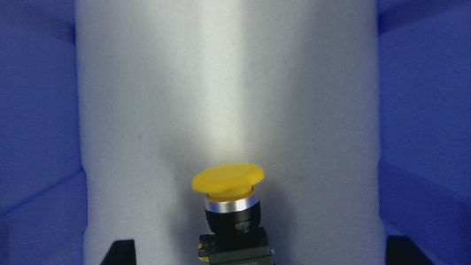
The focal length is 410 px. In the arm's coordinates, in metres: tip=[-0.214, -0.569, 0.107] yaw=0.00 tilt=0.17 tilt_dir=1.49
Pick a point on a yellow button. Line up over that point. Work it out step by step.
Yellow button: pixel (231, 227)
Spot straight below the gripper: (251, 218)
Offset right in the picture ≈ -0.010 m
Offset up in the picture ≈ -0.005 m
Picture right, in the arm's axes = (cos(yaw), sin(yaw)) = (cos(0.00), sin(0.00)) = (1.000, 0.000)
Picture up, in the arm's axes = (-sin(yaw), cos(yaw)) = (0.000, 1.000)
Move = offset right · picture right + offset up · picture up = -0.010 · (1.000, 0.000) + (-0.005) · (0.000, 1.000) = (-0.010, -0.005) m
New position = tip + move = (-0.214, -0.569) + (-0.010, -0.005) = (-0.224, -0.574) m
Distance to move = √((-0.010)² + (-0.005)²) = 0.011 m
Lined up before the move (within 0.02 m)? 0.011 < 0.02, so yes
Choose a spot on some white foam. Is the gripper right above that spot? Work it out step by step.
White foam: pixel (227, 37)
Spot straight below the gripper: (251, 218)
Offset right in the picture ≈ -0.010 m
Offset up in the picture ≈ 0.098 m
Picture right, in the arm's axes = (cos(yaw), sin(yaw)) = (cos(0.00), sin(0.00)) = (1.000, 0.000)
Picture up, in the arm's axes = (-sin(yaw), cos(yaw)) = (0.000, 1.000)
Move = offset right · picture right + offset up · picture up = -0.010 · (1.000, 0.000) + 0.098 · (0.000, 1.000) = (-0.010, 0.098) m
New position = tip + move = (-0.214, -0.569) + (-0.010, 0.098) = (-0.224, -0.471) m
Distance to move = √((-0.010)² + 0.098²) = 0.099 m
Lined up (within 0.02 m)? 0.099 ≥ 0.02, so no
